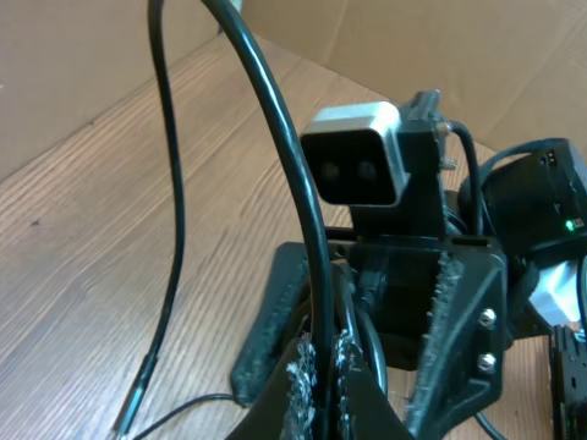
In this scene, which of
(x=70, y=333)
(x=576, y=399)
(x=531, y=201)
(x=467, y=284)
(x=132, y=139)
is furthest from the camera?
(x=132, y=139)

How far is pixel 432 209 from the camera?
0.591 feet

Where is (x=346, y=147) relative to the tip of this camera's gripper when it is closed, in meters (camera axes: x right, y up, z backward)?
(0.014, 0.064, -0.072)

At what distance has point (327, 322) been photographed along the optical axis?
91 millimetres

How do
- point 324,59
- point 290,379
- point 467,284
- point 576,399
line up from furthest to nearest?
point 324,59 → point 576,399 → point 467,284 → point 290,379

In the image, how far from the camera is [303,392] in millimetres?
69

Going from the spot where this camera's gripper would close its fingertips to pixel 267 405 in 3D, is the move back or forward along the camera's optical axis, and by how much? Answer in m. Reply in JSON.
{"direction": "back", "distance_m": 0.031}

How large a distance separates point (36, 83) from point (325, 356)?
0.540 metres

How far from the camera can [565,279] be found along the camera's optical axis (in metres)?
0.240

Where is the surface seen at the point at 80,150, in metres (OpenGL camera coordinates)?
(-0.288, 0.094, -0.566)

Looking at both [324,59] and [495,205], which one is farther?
[324,59]

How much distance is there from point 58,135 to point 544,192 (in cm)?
58.3

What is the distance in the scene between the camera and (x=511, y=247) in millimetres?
231

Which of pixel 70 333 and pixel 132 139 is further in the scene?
pixel 132 139

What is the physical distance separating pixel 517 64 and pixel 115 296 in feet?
2.534

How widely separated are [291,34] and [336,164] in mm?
779

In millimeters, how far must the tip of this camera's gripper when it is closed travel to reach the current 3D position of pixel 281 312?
79

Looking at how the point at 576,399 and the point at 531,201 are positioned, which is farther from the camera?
the point at 576,399

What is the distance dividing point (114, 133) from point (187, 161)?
0.111m

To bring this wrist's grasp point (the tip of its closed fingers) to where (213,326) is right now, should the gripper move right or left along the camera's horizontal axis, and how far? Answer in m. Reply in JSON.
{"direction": "left", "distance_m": 0.097}

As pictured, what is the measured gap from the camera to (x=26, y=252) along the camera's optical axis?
0.462m

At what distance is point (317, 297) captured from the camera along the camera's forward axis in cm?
9.2

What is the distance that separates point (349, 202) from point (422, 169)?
1.42 inches

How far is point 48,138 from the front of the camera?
54.8 cm

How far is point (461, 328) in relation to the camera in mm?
138

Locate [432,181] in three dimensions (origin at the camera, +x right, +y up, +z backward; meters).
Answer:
(0.061, 0.017, -0.171)

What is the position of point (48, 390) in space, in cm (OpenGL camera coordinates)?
(-22.4, -15.7, -38.5)
